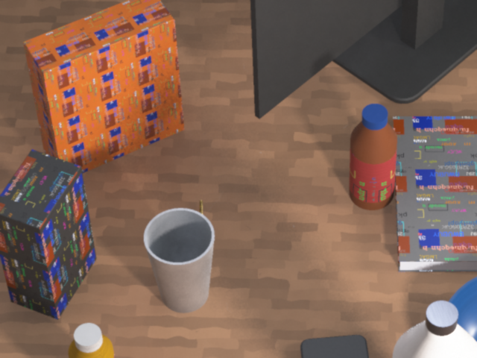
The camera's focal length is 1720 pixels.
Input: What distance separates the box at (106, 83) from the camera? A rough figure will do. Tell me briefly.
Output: Somewhere near 2.1 m.
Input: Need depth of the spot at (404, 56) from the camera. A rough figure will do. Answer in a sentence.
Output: The camera is 2.2 m from the spot at (404, 56).
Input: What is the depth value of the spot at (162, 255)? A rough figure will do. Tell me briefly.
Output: Looks like 2.0 m.
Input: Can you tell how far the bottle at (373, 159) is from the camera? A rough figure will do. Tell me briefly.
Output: Roughly 2.0 m.
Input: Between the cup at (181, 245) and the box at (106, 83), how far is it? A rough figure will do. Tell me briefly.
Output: Somewhere around 0.2 m.
